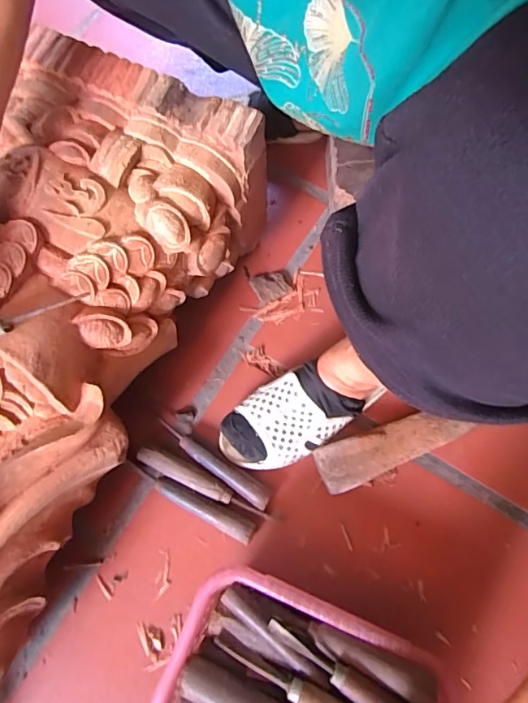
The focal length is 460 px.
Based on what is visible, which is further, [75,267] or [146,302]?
[146,302]

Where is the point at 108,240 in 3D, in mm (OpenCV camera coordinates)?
(-134, -96, 394)

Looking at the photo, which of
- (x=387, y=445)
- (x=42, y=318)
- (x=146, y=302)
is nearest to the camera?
(x=42, y=318)

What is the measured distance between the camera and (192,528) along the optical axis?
19.46 inches

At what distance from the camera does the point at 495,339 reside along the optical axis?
0.125 meters

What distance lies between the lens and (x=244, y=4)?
0.250 metres

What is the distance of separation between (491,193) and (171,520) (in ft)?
1.564

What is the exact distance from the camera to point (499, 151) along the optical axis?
4.02 inches

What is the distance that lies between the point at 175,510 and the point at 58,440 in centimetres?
17.3

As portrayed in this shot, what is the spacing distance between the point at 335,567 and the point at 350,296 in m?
0.393

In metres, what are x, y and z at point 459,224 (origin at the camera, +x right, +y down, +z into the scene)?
(0.049, -0.032, 0.113)

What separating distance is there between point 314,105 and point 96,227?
0.216 m

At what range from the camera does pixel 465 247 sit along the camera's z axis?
11.4cm

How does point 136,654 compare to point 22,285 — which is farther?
point 136,654

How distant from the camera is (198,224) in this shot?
427 millimetres

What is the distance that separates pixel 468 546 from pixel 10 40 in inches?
24.16

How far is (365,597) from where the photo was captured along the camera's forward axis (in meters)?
0.465

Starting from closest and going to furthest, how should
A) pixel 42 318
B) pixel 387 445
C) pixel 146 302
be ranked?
1. pixel 42 318
2. pixel 146 302
3. pixel 387 445

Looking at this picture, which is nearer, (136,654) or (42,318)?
(42,318)

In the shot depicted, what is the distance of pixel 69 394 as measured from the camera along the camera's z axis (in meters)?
0.393

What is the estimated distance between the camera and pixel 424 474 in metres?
0.509

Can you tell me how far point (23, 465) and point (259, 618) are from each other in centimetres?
23.6

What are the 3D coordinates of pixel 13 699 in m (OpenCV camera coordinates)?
(-0.244, 0.339, 0.449)
